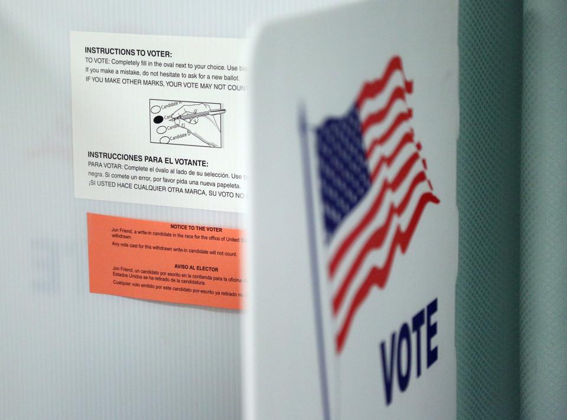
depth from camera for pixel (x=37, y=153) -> 53.3 in
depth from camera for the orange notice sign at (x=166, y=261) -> 52.1 in
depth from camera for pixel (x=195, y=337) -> 52.2 in
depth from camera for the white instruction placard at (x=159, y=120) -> 50.6 in
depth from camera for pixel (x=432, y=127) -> 35.7 in
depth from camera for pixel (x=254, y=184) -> 27.7 in
